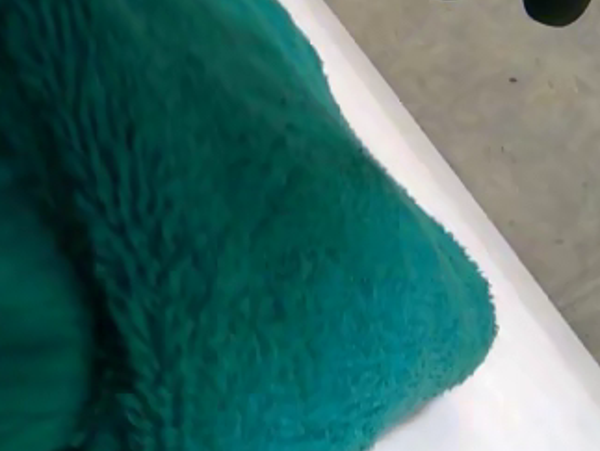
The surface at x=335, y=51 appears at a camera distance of 74.1 centimeters.
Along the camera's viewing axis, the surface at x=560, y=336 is 62.1 centimeters out.
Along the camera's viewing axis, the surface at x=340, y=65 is 71.2 centimeters out.
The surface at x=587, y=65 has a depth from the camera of 73.3 centimeters.
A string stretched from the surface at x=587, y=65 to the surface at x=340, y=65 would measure 23.4 centimeters.
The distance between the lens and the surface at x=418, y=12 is 84.0 centimeters.
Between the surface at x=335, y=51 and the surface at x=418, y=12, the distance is 15.2 centimeters.
